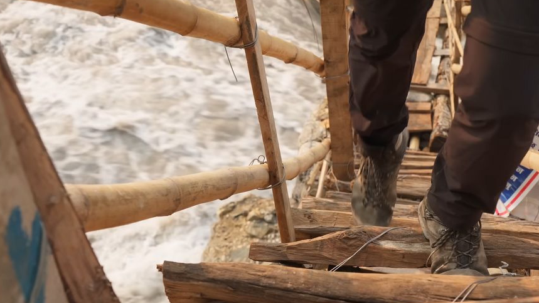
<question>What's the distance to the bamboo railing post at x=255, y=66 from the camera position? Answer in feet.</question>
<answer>5.2 ft</answer>
